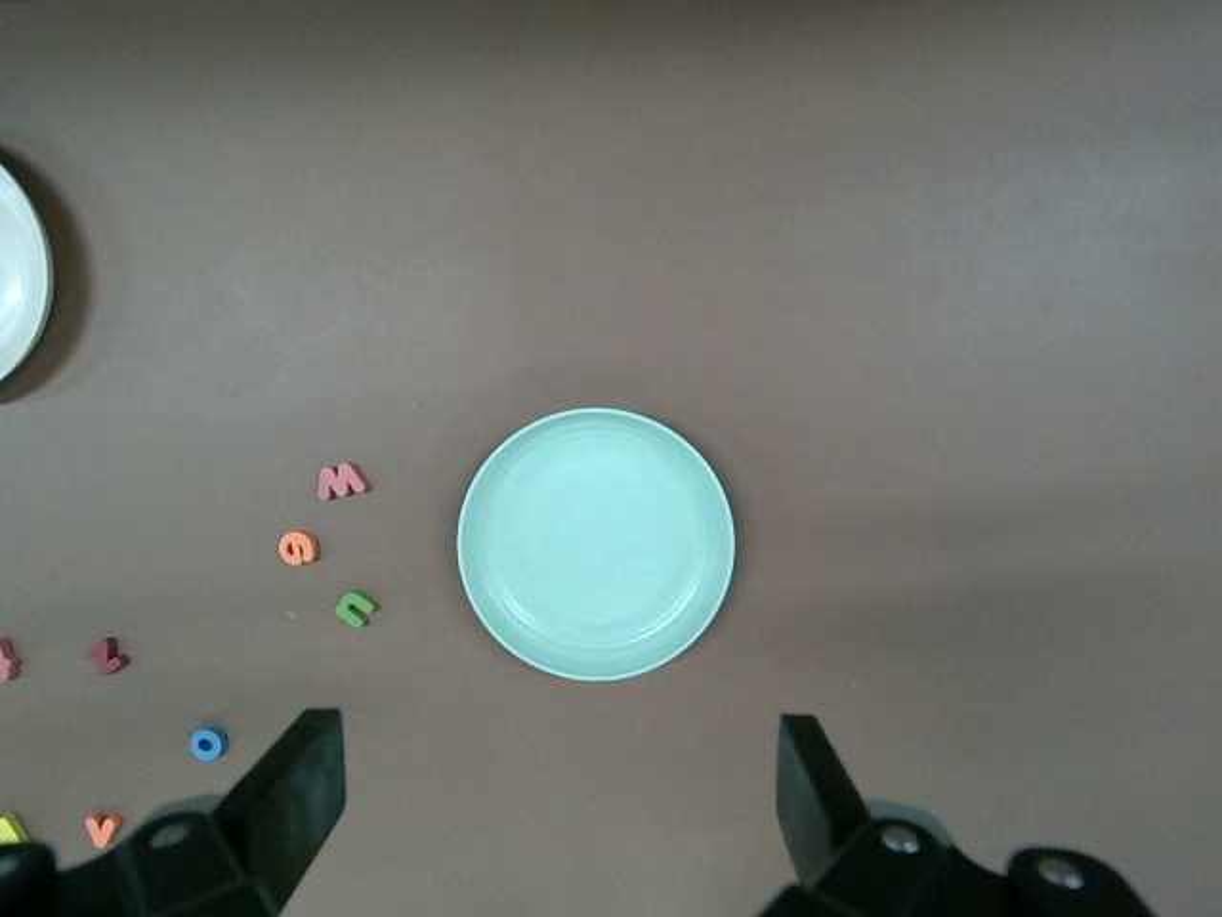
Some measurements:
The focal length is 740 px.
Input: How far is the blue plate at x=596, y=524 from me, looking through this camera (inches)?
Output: 21.6 in
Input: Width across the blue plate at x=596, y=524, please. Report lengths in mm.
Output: 197 mm
